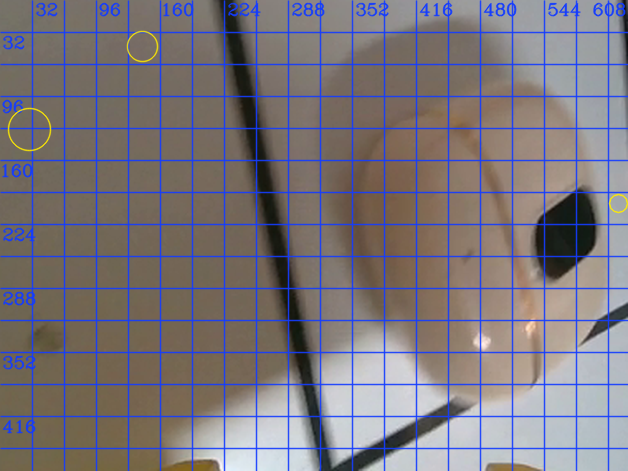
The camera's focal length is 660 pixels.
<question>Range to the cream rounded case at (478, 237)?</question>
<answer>3.9 inches</answer>
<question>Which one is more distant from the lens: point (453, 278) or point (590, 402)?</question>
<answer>Point (590, 402)</answer>
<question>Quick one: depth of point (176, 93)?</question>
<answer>3.8 inches</answer>
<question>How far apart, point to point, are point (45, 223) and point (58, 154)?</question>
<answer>0.4 inches</answer>
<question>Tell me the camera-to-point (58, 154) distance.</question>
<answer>3.5 inches</answer>
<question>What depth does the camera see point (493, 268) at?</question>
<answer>4.0 inches</answer>
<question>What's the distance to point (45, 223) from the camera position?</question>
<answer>3.5 inches</answer>
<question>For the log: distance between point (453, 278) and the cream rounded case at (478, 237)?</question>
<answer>0.3 inches</answer>
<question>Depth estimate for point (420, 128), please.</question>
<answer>4.0 inches</answer>
